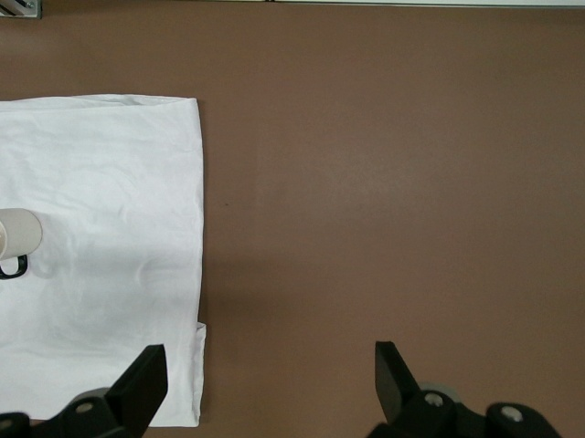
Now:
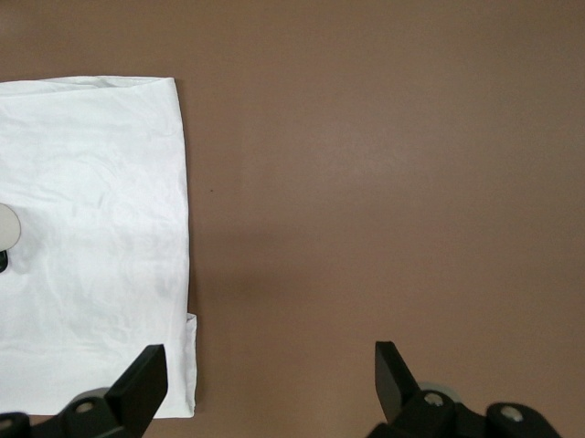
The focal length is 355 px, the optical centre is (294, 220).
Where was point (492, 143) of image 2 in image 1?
[492, 168]
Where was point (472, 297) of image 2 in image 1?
[472, 315]
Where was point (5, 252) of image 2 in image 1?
[25, 256]
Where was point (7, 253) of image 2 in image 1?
[27, 257]
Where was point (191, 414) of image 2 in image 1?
[196, 424]
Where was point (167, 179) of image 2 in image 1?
[185, 192]
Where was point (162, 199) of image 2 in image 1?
[179, 211]
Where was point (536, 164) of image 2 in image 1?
[533, 189]
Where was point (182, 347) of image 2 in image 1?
[191, 355]
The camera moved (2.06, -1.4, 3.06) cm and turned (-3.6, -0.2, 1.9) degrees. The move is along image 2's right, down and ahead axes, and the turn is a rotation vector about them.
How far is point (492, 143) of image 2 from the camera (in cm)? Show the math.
In image 1: (492, 168)
Lens distortion: small
Without the rotation = (492, 168) rotated by (3.6, 0.2, -1.9) degrees = (494, 138)
Disparity in y = 138 - 143 = -5 px, too small to triangulate
Depth ≈ 58.9 cm
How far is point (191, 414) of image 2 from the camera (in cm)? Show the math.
In image 1: (196, 424)
Lens distortion: small
Without the rotation = (196, 424) rotated by (3.6, 0.2, -1.9) degrees = (207, 398)
Disparity in x = 207 - 191 = 16 px
Pixels from centre = 207 - 294 = -87 px
Depth = (focal length · move right - pixels from centre · move ahead) / disparity = (355 · 2.06 - (-87) · 3.06) / 16 = (731.3 - (-266.22)) / 16 = 997.52 / 16 = 62.3 cm
